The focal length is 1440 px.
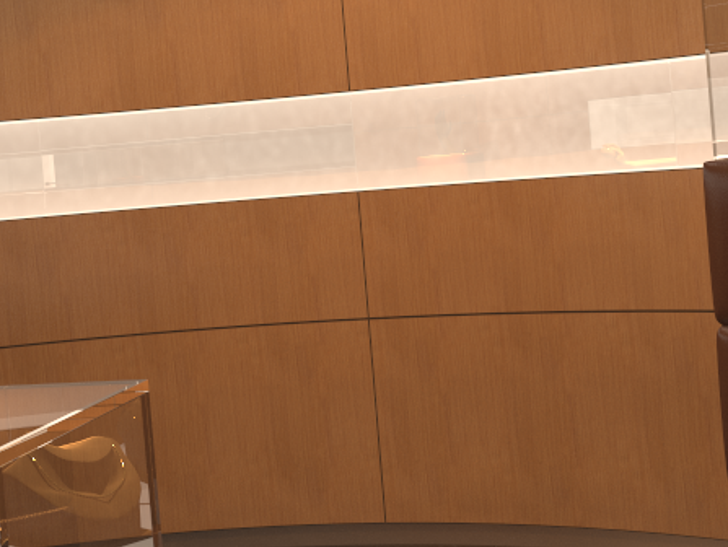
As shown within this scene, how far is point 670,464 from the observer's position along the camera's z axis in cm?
541

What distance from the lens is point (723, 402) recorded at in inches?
170

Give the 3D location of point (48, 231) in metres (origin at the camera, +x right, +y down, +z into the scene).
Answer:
(-1.29, -0.17, 5.87)

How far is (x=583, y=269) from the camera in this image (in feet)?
18.0

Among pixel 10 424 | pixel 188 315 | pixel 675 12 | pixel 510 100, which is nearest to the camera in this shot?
pixel 10 424

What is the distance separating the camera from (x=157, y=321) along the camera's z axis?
19.5 ft

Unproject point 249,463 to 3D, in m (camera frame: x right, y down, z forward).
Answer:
(-0.47, 0.78, 5.99)

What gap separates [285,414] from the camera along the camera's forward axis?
5.95 m

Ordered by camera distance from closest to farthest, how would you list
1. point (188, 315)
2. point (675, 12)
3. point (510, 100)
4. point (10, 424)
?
point (10, 424) → point (675, 12) → point (510, 100) → point (188, 315)

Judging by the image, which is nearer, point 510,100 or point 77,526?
point 77,526

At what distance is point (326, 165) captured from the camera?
583cm

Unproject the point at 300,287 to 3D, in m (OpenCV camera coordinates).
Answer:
(-0.26, 0.05, 5.89)

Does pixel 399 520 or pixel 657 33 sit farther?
pixel 399 520

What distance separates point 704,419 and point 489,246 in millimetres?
1033

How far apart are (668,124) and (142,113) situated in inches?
83.1

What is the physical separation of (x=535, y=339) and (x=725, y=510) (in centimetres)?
93

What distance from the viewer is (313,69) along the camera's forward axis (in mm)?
5790

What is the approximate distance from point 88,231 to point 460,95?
63.6 inches

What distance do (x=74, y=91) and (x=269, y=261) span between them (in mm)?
1059

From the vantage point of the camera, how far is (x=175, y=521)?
19.7 feet

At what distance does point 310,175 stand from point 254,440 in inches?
43.9

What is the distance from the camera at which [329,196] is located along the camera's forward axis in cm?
583

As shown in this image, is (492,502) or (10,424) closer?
(10,424)
